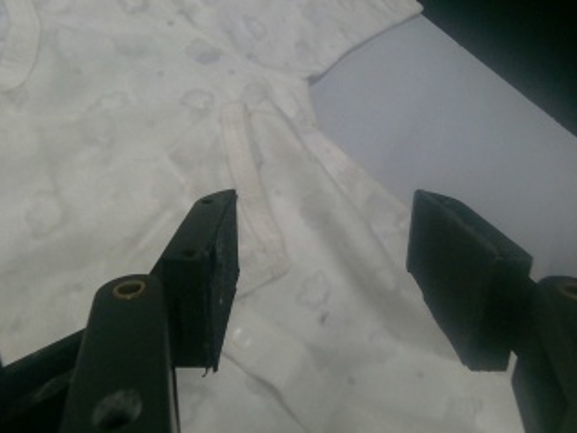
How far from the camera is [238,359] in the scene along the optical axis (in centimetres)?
14.4

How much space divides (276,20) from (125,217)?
158 mm

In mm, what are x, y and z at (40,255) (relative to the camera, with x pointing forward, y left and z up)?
(133, 85, -13)

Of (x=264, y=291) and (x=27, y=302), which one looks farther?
(x=264, y=291)

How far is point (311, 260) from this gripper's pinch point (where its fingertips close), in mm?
66

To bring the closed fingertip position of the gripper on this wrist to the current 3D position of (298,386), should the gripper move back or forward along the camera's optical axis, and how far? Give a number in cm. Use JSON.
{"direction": "forward", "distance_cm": 3.4}

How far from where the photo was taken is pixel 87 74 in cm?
17.4

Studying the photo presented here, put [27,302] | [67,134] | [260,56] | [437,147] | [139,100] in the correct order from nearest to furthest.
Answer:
[27,302] < [67,134] < [139,100] < [260,56] < [437,147]

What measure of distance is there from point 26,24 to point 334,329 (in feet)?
0.629

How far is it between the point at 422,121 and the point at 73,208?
20.2 cm

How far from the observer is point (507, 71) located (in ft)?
1.017

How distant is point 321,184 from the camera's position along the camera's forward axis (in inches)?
7.14

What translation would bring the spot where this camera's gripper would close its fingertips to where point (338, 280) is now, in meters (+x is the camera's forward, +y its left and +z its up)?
(0.063, -0.013, -0.026)

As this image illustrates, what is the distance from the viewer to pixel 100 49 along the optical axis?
0.596 ft

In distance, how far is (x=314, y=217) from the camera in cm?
18.0

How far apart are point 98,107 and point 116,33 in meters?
0.047

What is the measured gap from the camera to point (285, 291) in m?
0.164

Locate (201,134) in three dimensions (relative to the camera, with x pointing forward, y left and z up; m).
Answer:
(0.180, 0.040, 0.038)

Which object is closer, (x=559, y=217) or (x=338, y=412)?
(x=338, y=412)

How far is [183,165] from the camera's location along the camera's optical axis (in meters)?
0.168

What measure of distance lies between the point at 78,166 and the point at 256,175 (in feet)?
0.238

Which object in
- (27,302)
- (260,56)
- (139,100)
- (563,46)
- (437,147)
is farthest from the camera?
(563,46)

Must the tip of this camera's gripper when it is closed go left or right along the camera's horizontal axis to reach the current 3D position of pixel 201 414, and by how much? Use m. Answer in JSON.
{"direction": "left", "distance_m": 0.039}

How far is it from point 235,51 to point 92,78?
76 millimetres

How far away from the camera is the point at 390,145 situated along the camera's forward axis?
22.8 cm

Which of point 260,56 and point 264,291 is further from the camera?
point 260,56

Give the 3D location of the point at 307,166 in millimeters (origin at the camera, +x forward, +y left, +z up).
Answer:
(184, -9, 23)
